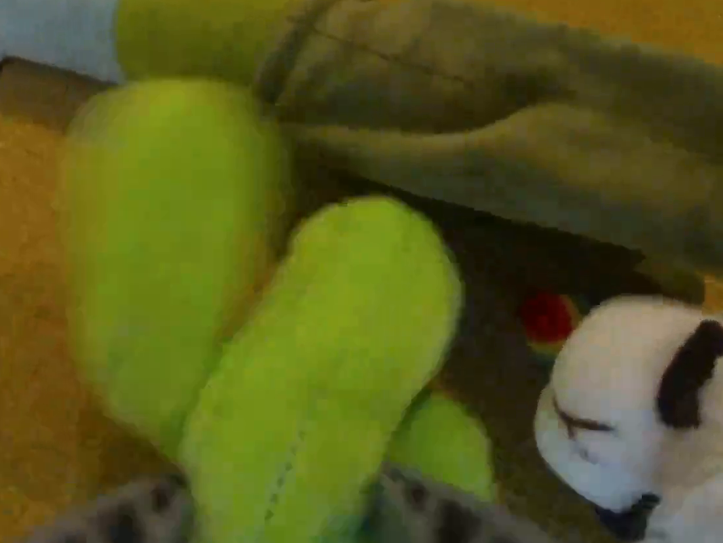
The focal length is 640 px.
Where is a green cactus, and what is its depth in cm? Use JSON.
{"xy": [276, 345], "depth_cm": 10.3}
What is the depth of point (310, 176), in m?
0.137
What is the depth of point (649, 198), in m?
0.099
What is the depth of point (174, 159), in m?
0.107
